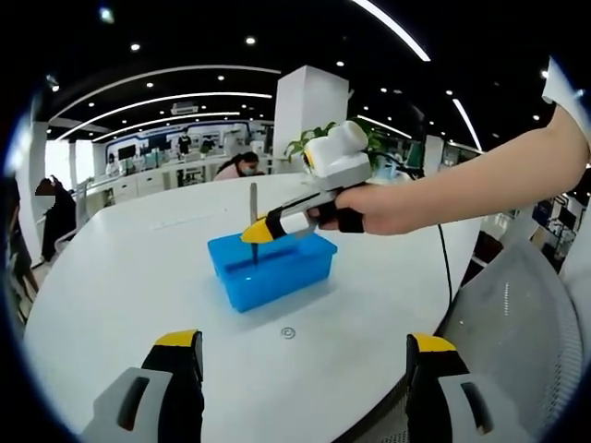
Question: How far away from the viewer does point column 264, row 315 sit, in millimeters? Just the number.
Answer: 231

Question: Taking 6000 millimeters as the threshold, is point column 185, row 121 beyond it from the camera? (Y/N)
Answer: N.

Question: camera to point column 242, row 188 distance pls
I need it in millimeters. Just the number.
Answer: 824

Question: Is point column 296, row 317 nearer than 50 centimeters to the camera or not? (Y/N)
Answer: Y.

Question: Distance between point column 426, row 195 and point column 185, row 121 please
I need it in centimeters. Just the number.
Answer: 564.1

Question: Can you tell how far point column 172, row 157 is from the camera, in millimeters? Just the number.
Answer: 3750

